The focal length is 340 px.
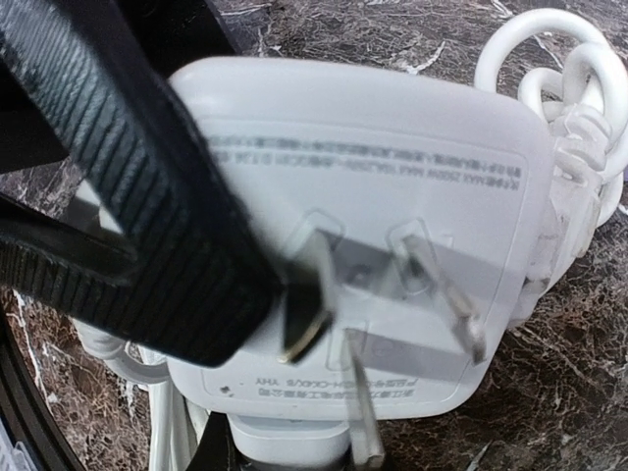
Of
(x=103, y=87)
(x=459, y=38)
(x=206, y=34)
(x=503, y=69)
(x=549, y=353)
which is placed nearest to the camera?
(x=103, y=87)

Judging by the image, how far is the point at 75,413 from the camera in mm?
180

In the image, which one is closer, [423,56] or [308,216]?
[308,216]

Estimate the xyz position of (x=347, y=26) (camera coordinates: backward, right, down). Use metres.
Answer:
(-0.250, 0.037, -0.180)

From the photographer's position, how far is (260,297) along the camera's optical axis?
0.04 metres

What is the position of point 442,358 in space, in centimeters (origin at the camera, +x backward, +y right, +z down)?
(-4.8, 2.2, 1.9)

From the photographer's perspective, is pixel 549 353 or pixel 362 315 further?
pixel 549 353

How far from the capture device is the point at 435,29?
0.22 meters

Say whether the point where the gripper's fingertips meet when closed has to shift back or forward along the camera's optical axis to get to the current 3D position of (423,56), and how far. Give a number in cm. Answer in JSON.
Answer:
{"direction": "forward", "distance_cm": 12.2}

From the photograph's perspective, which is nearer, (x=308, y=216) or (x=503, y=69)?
(x=308, y=216)

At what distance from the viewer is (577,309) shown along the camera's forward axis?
12.9 cm

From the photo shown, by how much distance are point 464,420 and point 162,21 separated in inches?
5.85

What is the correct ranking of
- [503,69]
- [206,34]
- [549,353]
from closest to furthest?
1. [206,34]
2. [549,353]
3. [503,69]

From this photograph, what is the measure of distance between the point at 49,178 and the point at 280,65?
38.8 centimetres

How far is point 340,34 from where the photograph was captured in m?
0.25

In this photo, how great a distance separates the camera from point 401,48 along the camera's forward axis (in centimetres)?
22.3

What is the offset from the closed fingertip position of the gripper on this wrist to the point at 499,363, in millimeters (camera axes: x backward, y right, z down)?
(-39, 91, 8)

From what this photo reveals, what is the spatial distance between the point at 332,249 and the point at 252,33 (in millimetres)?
316

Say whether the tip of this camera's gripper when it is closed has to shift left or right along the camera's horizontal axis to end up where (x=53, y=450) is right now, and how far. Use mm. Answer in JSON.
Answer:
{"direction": "left", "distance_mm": 53}

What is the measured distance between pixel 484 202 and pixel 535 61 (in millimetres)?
248

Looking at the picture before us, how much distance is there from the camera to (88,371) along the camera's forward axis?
190 mm

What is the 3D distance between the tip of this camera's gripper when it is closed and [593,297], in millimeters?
154

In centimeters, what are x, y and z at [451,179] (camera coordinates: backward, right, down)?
(-3.8, 1.8, -0.7)

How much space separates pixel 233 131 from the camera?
3.5 centimetres

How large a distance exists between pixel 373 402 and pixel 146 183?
0.05 metres

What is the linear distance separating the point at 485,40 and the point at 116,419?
31.0 centimetres

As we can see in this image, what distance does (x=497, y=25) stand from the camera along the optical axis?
0.692 feet
